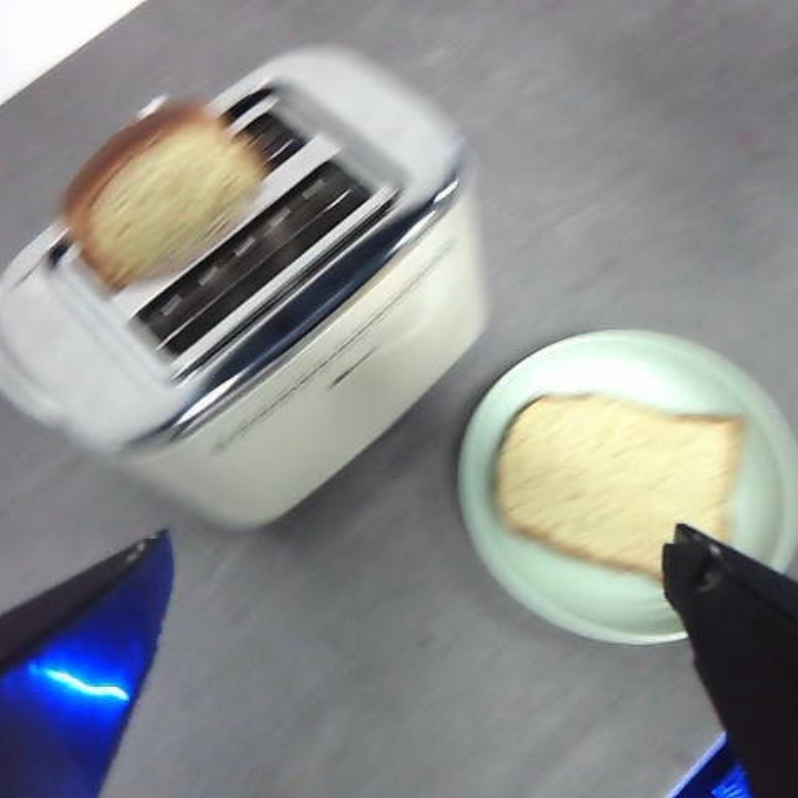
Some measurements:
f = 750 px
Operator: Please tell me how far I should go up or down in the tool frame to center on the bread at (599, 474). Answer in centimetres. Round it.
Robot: 14 cm down.
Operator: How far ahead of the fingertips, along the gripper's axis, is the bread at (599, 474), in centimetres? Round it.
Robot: 32 cm.
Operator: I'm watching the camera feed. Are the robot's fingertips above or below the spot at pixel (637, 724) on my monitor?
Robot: Above.
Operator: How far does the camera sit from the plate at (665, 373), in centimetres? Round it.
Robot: 50 cm.
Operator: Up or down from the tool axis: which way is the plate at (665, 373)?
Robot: Down.
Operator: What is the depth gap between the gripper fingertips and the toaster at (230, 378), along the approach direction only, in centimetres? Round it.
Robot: 22 cm.
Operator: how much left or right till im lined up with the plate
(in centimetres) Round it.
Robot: 16 cm to the right.
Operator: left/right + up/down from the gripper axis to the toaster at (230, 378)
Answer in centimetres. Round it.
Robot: 9 cm to the left and 4 cm down.
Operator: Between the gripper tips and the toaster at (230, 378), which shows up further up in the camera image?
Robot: The toaster at (230, 378).
